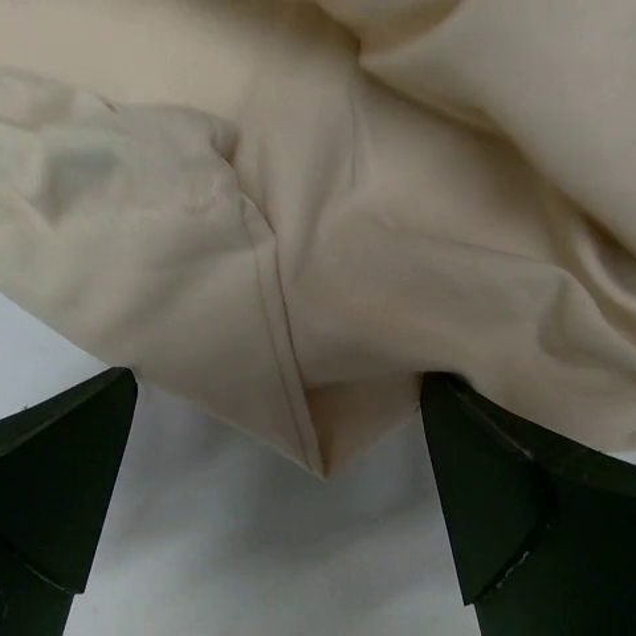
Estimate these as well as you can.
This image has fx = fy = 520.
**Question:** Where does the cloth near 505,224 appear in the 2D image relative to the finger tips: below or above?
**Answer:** above

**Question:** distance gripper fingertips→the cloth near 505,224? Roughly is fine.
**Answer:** 8 centimetres

